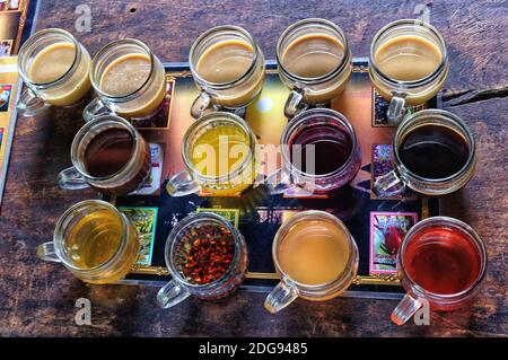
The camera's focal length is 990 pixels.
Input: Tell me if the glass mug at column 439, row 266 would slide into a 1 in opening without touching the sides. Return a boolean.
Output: False
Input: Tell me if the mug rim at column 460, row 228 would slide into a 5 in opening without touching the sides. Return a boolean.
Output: True
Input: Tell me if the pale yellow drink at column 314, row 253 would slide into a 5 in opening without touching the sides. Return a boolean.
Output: True
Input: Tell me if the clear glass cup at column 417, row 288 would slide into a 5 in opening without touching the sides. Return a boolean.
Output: True
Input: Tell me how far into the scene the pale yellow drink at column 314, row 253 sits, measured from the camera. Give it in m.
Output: Approximately 0.738 m.
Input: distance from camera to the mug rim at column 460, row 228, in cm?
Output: Approximately 71.9 cm.
